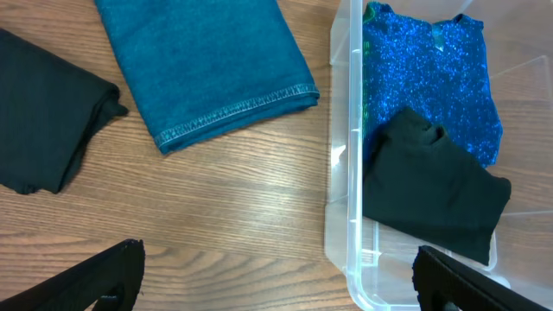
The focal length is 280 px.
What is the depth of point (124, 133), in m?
0.356
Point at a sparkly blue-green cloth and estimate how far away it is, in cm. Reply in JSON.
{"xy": [425, 65], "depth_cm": 39.7}
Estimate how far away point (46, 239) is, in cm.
32.1
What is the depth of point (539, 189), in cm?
42.1
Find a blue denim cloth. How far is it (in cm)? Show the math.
Position in the image: (212, 61)
Edge pixels: (126, 78), (287, 26)
Size in pixels = sqrt((287 - 126)**2 + (78 - 26)**2) = 169 px
Physical size ~ 20.7 cm
Depth = focal length * physical size / size in pixels = 280 * 20.7 / 169 = 34.3 cm
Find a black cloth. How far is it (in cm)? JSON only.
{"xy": [58, 100], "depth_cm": 31.2}
